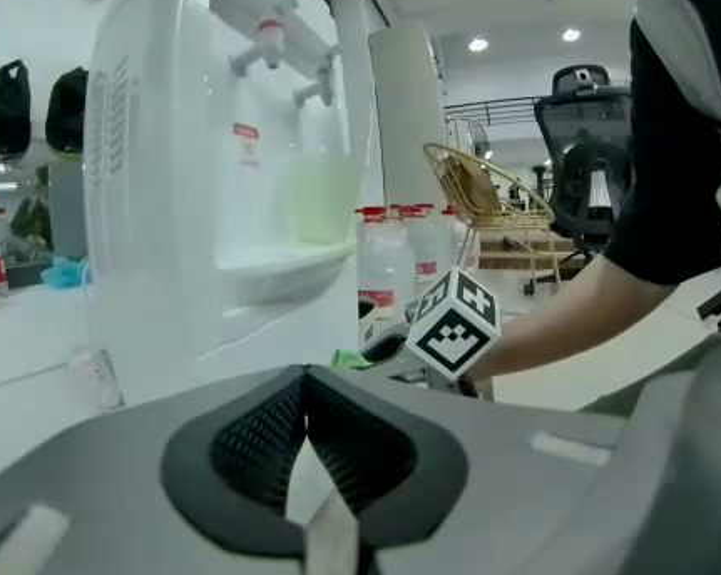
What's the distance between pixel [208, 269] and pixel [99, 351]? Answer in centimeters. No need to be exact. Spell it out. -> Thirty-four centimetres
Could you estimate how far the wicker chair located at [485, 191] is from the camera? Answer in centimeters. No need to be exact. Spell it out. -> Seventy-three centimetres
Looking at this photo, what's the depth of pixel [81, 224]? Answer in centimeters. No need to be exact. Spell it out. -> Forty-one centimetres
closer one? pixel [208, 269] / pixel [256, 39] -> Pixel [208, 269]
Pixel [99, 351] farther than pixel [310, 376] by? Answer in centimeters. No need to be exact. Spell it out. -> Seventeen centimetres
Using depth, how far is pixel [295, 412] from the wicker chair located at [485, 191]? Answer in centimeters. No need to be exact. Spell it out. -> Eighty-two centimetres
